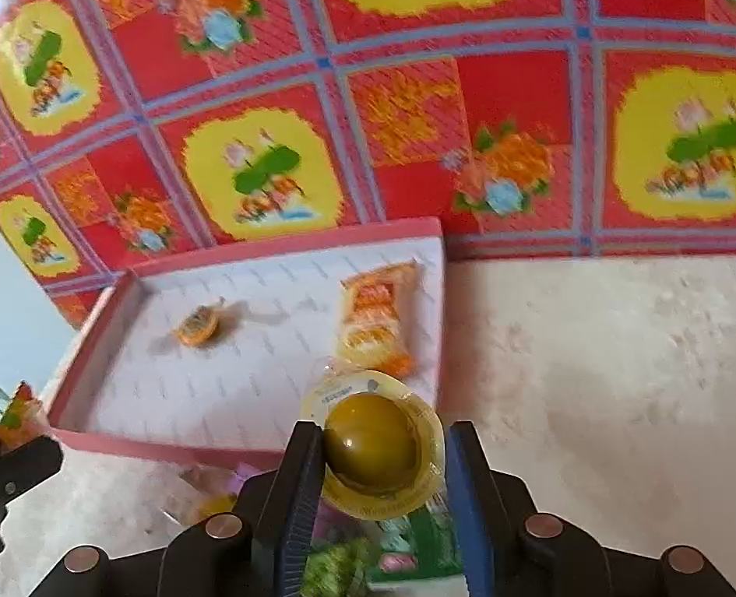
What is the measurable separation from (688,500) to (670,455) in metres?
0.03

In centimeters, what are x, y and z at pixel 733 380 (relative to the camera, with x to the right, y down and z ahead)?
(20.1, 4.4, 20.4)

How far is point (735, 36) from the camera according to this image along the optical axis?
175 mm

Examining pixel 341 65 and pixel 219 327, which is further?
pixel 219 327

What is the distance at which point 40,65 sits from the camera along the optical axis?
27.3cm

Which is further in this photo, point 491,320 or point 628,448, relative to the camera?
point 491,320

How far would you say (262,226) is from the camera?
0.36 meters

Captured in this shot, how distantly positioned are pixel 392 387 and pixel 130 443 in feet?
0.69

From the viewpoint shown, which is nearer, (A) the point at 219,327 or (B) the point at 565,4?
(B) the point at 565,4

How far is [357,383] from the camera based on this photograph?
135 millimetres

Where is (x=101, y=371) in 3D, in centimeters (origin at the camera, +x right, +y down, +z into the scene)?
(-22.0, 5.9, 34.7)

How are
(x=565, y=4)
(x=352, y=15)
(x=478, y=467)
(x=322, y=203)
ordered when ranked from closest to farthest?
(x=478, y=467) < (x=565, y=4) < (x=352, y=15) < (x=322, y=203)

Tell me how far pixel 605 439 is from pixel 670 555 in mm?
168

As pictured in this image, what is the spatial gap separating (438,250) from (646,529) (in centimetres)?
22.7

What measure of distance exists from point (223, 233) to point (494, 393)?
244mm

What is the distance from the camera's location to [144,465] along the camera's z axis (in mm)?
276

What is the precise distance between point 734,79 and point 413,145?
0.674ft

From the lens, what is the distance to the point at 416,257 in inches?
13.48

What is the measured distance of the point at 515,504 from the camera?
8.4 centimetres

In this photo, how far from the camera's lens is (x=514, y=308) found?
0.963 feet

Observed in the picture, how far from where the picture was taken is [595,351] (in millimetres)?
253

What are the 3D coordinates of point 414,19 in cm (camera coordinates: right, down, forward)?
(2.4, -15.2, 22.8)

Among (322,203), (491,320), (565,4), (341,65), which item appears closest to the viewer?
(565,4)
